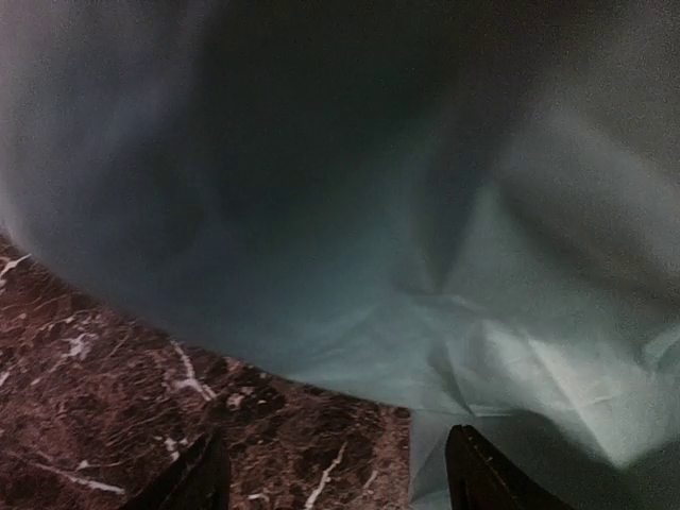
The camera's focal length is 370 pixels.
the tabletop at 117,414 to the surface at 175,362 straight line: 3 in
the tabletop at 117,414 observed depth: 10 in
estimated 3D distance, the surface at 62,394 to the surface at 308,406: 9 in
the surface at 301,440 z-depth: 11 in
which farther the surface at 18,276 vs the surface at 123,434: The surface at 18,276
